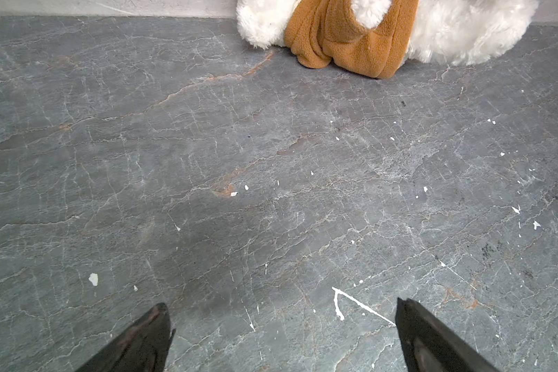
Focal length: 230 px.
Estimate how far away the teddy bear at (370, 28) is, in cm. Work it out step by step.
Physical span ≈ 29.7 cm
Edge pixels: (238, 28), (526, 28)
Apparent span = 526 − 238 = 288 px
Distance from the camera = focal length × physical span ÷ apparent span = 230 × 29.7 ÷ 288 = 23.7 cm
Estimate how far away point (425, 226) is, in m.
0.25
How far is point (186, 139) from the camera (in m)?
0.26
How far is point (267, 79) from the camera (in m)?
0.31
